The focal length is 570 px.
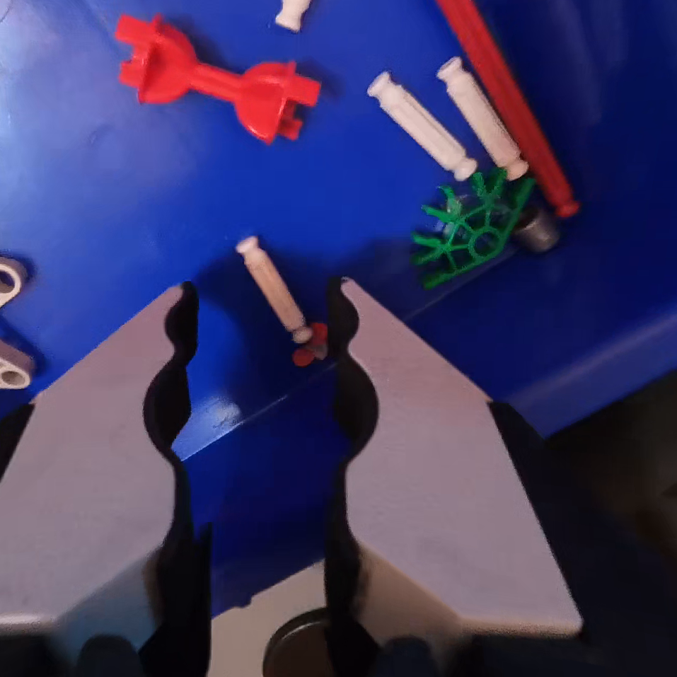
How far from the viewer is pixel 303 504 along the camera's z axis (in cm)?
13.7

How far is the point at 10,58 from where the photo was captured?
0.398 feet

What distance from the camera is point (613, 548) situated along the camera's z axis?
75mm

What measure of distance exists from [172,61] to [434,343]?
0.303ft

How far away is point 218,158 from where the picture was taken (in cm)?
14.0

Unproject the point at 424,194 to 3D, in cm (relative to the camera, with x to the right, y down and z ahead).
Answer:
(2.1, -3.7, 15.3)

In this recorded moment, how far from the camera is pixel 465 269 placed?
157 millimetres

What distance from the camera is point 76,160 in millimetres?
133

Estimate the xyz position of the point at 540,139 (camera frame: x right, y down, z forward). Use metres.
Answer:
(0.046, -0.047, 0.143)

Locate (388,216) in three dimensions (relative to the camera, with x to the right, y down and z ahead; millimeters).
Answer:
(12, -32, 154)

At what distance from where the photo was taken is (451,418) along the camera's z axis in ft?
0.307

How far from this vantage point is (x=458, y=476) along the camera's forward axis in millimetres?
83

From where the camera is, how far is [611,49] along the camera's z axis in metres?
0.112
